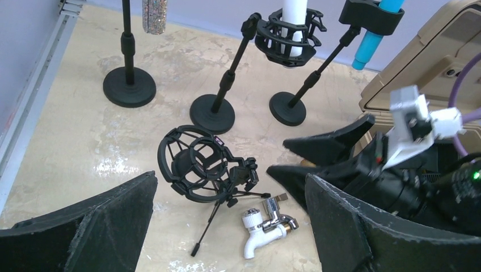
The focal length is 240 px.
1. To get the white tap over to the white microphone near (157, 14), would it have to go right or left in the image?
Left.
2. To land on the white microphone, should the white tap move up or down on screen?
Up.
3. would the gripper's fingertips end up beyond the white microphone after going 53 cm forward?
Yes.
